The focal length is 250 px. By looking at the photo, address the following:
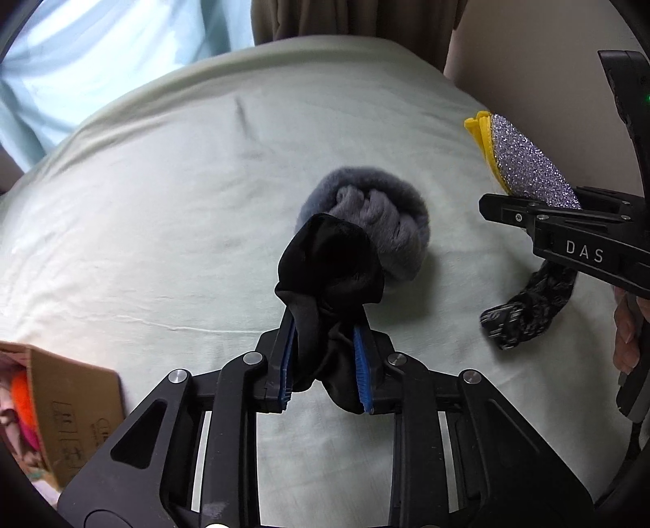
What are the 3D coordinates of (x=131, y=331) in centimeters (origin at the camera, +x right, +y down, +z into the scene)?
(-14.8, 6.0, 14.3)

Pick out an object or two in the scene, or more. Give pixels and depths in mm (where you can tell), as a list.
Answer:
- dark patterned scrunchie (525, 304): 120 mm
- cardboard box (69, 403)
- black scrunchie (329, 269): 97 mm
- bed (153, 228): 188 mm

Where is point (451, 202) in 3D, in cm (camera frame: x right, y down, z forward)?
(11.4, -4.6, 19.9)

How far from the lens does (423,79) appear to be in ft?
1.088

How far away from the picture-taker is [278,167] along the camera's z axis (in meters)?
0.218

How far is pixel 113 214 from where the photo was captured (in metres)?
0.198

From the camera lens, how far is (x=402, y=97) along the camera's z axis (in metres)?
0.295

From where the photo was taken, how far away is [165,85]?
0.303m

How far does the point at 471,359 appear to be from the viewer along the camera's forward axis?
134 mm

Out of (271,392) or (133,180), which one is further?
(133,180)

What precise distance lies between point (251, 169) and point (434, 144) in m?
0.197

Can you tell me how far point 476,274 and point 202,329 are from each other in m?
0.202

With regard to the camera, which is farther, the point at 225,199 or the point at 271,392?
the point at 225,199

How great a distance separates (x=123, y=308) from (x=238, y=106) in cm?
28.1

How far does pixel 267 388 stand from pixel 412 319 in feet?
0.361

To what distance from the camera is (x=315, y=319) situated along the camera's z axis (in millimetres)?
96

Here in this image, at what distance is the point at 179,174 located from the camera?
22.0cm

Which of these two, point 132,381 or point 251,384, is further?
point 132,381
